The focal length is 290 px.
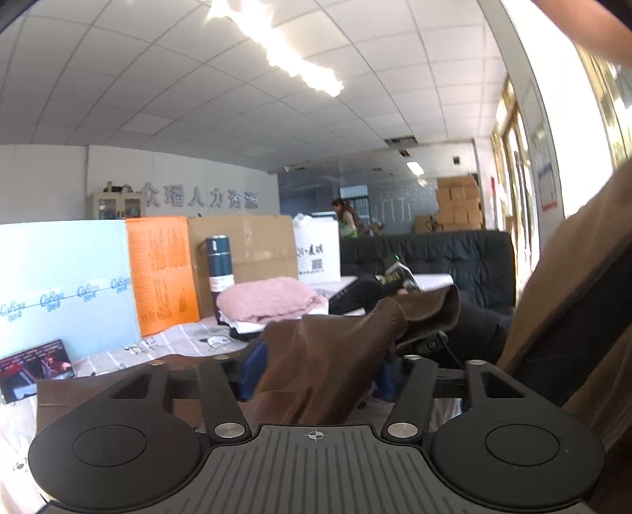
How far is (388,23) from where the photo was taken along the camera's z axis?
1705 mm

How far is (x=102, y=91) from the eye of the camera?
1926 mm

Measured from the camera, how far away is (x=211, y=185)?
16.295 ft

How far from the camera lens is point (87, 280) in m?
0.445

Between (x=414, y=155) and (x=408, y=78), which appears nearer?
(x=408, y=78)

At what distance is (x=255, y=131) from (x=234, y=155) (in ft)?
3.604

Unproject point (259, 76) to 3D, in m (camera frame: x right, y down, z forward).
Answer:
(-0.601, -2.001, 2.500)

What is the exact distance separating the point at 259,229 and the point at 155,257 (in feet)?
1.203

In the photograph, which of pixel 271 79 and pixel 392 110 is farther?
pixel 392 110

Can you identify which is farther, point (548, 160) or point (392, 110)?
point (392, 110)

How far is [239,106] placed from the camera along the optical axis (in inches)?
122.92

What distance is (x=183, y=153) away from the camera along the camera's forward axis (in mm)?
4311

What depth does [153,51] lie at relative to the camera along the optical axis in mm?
1663

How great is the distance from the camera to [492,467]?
0.139 ft

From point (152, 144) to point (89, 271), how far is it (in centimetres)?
426.2

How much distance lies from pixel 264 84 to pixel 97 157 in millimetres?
2612

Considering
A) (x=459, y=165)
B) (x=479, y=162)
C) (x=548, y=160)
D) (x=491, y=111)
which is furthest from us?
(x=459, y=165)

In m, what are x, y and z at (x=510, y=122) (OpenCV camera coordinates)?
(2.504, -1.945, 2.869)

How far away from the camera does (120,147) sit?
3.384m

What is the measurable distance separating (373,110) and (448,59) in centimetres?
146.6

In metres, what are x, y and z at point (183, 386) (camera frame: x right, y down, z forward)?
(-0.044, 0.038, 0.084)

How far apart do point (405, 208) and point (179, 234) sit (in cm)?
532.4

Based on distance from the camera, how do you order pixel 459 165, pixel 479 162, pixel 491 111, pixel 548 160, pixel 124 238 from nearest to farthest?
pixel 124 238, pixel 548 160, pixel 491 111, pixel 479 162, pixel 459 165
